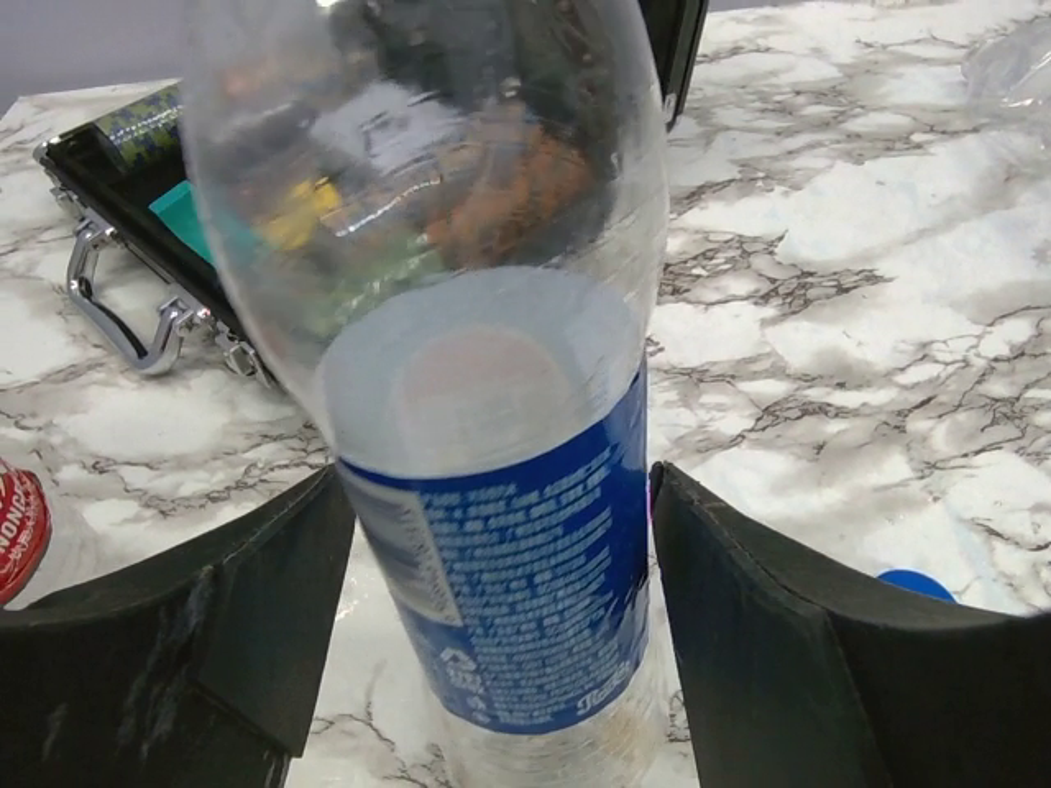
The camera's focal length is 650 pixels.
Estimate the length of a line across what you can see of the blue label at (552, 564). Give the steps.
Actual span ≈ 4.8 cm
Endpoints: (399, 610), (646, 537)
Span in pixels = √((646 - 399)² + (610 - 537)²) = 258 px
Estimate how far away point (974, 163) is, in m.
0.365
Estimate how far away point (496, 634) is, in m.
0.111
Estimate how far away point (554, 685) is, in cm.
12.0
